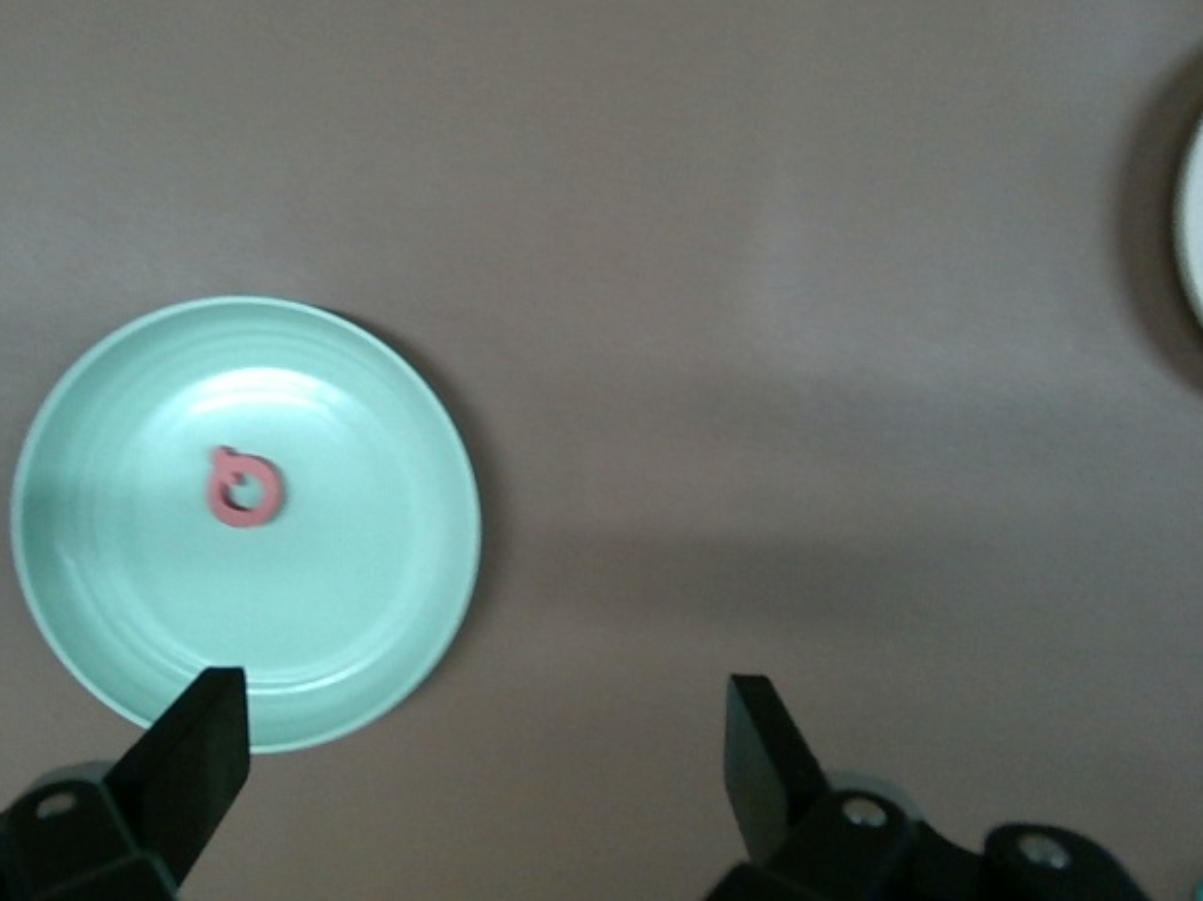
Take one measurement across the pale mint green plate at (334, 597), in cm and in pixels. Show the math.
Actual size ~ 20.0 cm
Opposite edges: (20, 466), (476, 574)
Apparent size = sqrt((476 - 20)**2 + (574 - 466)**2) = 469 px
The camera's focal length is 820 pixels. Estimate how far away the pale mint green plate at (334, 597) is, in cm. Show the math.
Distance from the camera = focal length * actual size / apparent size = 820 * 20.0 / 469 = 35.0 cm
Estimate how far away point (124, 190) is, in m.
0.36
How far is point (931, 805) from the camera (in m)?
0.40
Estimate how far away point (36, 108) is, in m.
0.36
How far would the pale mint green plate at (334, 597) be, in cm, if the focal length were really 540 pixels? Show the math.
Distance from the camera = focal length * actual size / apparent size = 540 * 20.0 / 469 = 23.0 cm
